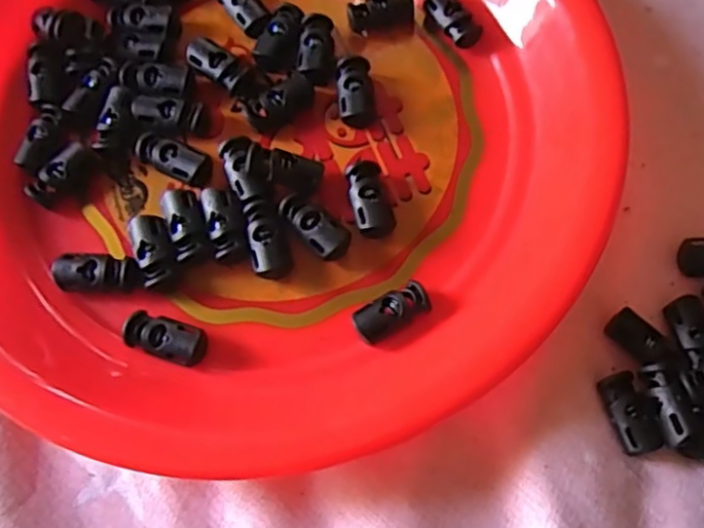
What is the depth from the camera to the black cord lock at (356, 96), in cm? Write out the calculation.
Edges: (352, 55), (358, 129)
Physical size across the line of sight ≈ 2.9 cm
Size in the image = √((358 - 352)² + (129 - 55)²) = 74 px
Focal length ≈ 650 px
Distance = focal length × physical size / size in the image = 650 × 2.9 / 74 = 25.5 cm
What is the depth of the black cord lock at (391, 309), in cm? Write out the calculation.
Edges: (358, 333), (427, 291)
Physical size across the line of sight ≈ 2.8 cm
Size in the image = √((427 - 358)² + (333 - 291)²) = 81 px
Distance = focal length × physical size / size in the image = 650 × 2.8 / 81 = 22.5 cm
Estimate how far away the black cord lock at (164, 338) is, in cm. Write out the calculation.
Edges: (124, 324), (206, 351)
Physical size across the line of sight ≈ 3.0 cm
Size in the image = √((206 - 124)² + (351 - 324)²) = 86 px
Distance = focal length × physical size / size in the image = 650 × 3.0 / 86 = 22.7 cm
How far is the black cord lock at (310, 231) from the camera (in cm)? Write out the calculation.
Edges: (283, 198), (345, 254)
Physical size across the line of sight ≈ 3.0 cm
Size in the image = √((345 - 283)² + (254 - 198)²) = 84 px
Distance = focal length × physical size / size in the image = 650 × 3.0 / 84 = 23.2 cm
